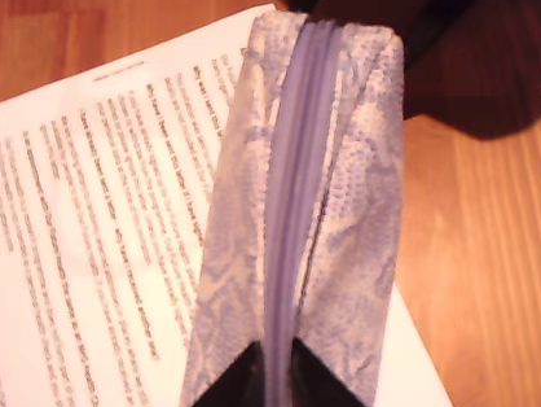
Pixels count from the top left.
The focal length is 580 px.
1. Need to know the nearer one: the surface at (461, 99) or the surface at (306, 39). Return JSON.
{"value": "surface at (306, 39)"}
2. Work out how far the surface at (465, 200) is from the camera's viewpoint. Give it in m. Return JSON.
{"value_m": 0.217}
3. Which one is less deep in the scene, the surface at (463, 333) or the surface at (237, 191)? Return JSON.
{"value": "surface at (237, 191)"}
4. Find the distance between the surface at (102, 243) and the camera. Give it in m. Return JSON.
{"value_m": 0.222}
